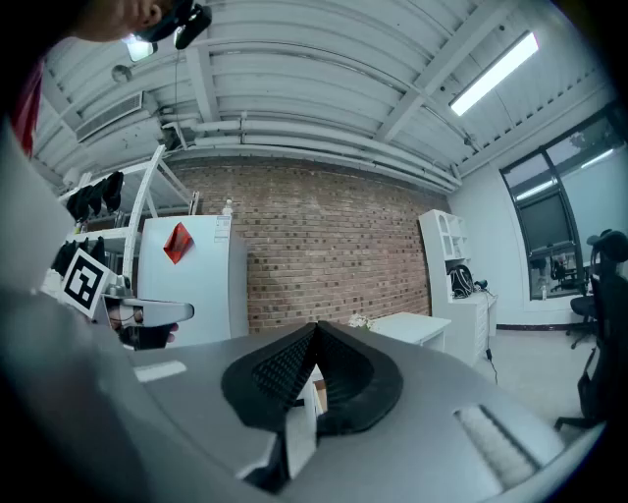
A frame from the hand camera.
[request] Of the spot at pixel (285, 114) and the spot at pixel (446, 209), is the latter farther from the camera? True or false?
[reply] true
[request] Of the spot at pixel (406, 143) and the spot at pixel (276, 137), is the latter farther from the camera? True or false?
[reply] false
[request] Of the spot at pixel (333, 168) and the spot at pixel (297, 384), is the latter farther from the camera? True or false?
[reply] false
